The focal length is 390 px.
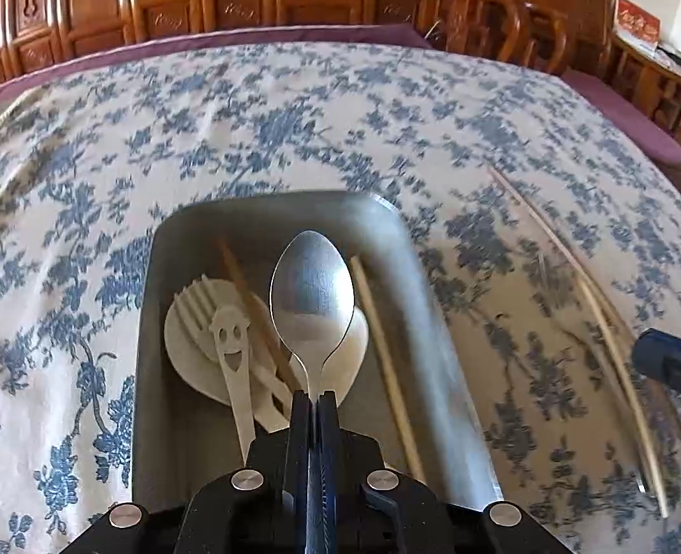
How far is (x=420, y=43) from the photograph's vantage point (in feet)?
3.085

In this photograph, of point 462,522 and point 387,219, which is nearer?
point 462,522

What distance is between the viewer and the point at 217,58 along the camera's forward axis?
1.589 ft

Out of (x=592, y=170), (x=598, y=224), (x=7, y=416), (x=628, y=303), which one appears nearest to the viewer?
(x=7, y=416)

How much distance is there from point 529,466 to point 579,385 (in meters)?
0.066

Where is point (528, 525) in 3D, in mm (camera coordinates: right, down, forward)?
(38, 48, 59)

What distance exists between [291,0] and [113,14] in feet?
1.835

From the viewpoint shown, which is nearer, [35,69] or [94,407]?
[94,407]

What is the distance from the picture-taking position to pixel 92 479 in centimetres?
14.1

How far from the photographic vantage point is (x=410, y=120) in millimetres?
382

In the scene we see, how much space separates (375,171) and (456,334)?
0.515ft

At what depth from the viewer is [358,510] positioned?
7.0cm

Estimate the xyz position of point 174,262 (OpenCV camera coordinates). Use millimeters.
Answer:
(-81, -8, 180)

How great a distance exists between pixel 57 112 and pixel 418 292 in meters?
0.504

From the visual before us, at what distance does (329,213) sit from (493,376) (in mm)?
127

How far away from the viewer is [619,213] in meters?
0.330

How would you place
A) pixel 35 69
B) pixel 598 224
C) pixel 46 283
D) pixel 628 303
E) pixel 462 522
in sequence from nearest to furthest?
pixel 462 522 < pixel 46 283 < pixel 628 303 < pixel 598 224 < pixel 35 69

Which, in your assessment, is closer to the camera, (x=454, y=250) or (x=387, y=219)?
(x=387, y=219)

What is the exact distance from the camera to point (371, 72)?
1.539ft

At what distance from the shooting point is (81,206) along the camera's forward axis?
0.263m

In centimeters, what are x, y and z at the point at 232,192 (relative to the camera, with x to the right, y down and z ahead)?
(-8.0, -6.4, 28.1)

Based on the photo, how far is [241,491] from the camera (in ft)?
0.229

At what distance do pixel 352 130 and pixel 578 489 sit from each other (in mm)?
337
